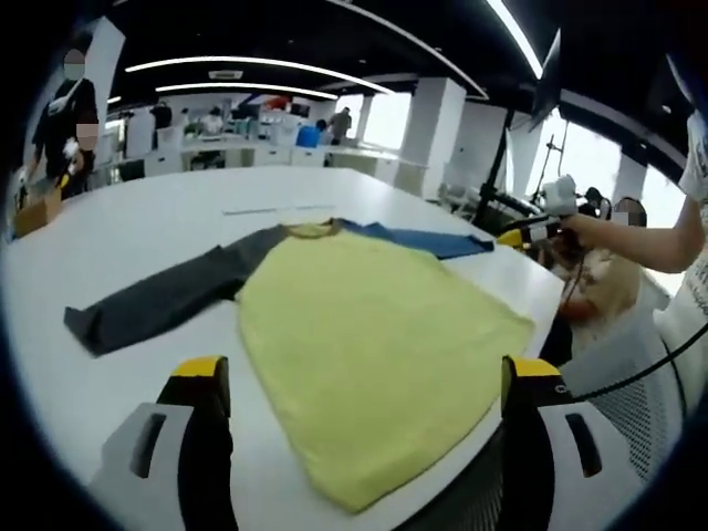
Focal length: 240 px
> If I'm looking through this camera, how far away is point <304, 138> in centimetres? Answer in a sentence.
The distance between the lens and point <304, 138> is 236.4 cm.
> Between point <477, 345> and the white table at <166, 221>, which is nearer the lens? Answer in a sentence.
From the camera's viewpoint, the closer of the white table at <166, 221> and point <477, 345> is point <477, 345>.
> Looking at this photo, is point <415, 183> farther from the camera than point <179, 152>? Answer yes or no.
yes
